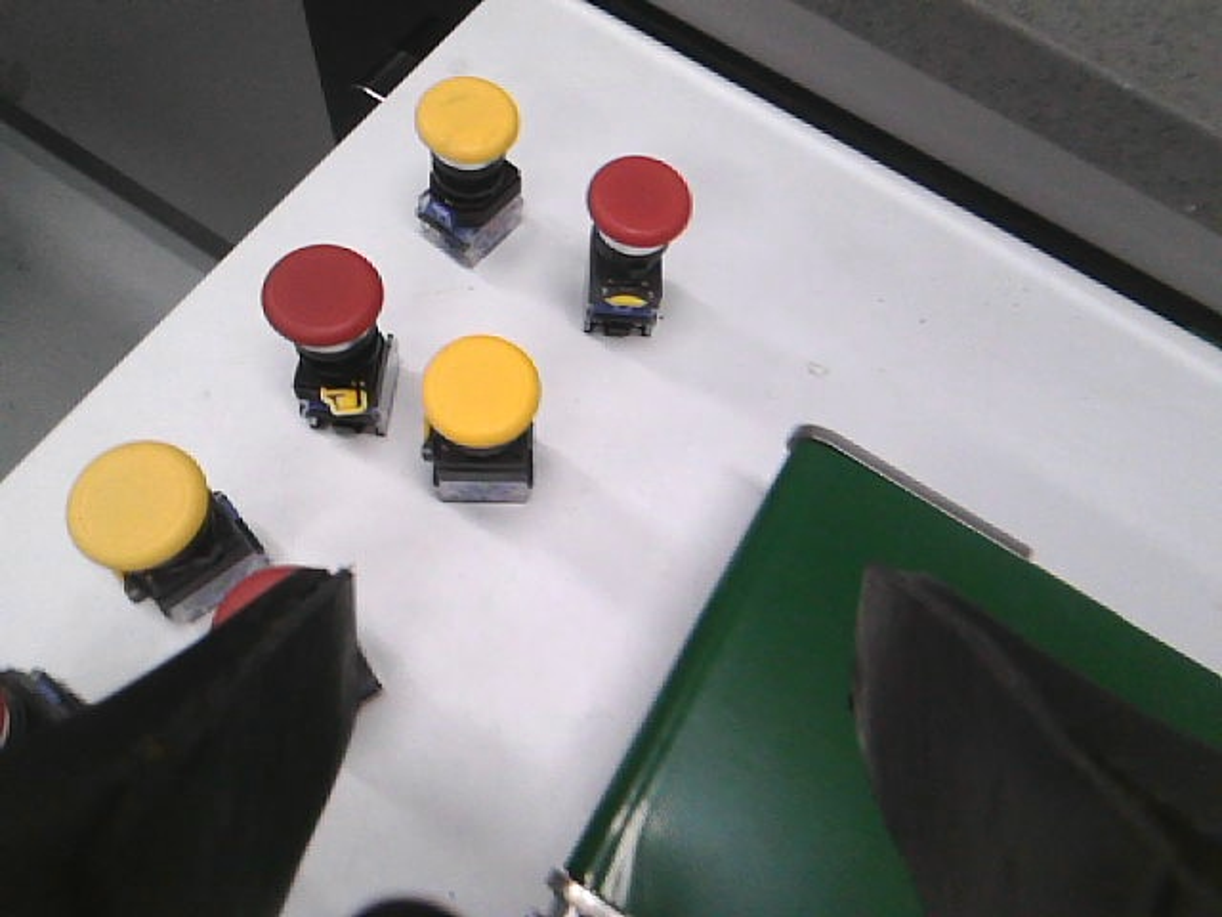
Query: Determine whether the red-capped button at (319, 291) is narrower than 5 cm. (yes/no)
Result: Yes.
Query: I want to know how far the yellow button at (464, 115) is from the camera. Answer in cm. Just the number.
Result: 34.4
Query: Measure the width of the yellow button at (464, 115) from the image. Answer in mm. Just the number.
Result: 37
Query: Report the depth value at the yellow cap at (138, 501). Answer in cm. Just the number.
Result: 27.1
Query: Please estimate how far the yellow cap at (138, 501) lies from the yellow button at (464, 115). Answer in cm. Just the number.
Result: 17.4
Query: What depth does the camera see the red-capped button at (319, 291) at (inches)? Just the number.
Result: 12.0
